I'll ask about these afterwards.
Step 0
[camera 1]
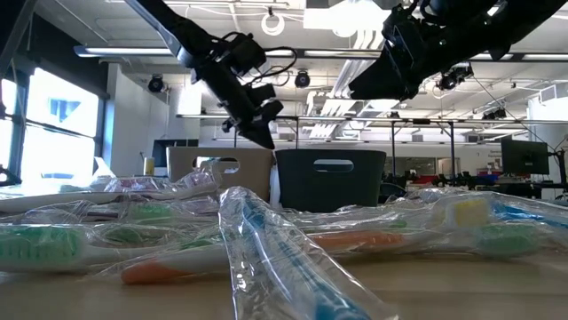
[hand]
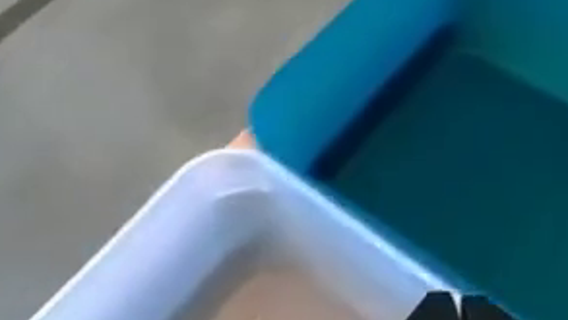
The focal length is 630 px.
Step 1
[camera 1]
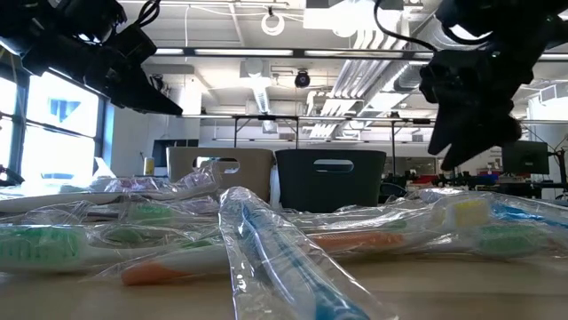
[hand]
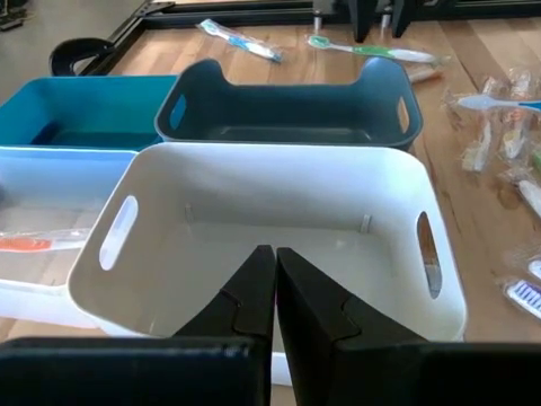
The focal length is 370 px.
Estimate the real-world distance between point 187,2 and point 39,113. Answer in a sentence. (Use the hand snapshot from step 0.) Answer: I'd say 0.40 meters.
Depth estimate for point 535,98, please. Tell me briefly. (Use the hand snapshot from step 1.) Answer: 0.43 meters or so.
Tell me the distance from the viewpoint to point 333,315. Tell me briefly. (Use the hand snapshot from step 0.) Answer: About 0.22 meters.
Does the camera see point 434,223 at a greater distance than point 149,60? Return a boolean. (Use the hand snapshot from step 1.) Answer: False
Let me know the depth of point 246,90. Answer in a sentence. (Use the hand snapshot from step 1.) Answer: That's 0.39 meters.
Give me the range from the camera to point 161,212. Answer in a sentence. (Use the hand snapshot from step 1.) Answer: Its depth is about 0.29 meters.
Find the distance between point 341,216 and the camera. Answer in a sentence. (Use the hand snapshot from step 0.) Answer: Point 341,216 sits about 0.17 meters away.
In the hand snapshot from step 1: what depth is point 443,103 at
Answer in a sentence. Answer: It's roughly 0.44 meters from the lens.
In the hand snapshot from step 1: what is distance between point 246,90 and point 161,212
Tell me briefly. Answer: ~0.17 meters
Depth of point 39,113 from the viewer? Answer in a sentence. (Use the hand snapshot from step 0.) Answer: Its depth is about 1.43 meters.
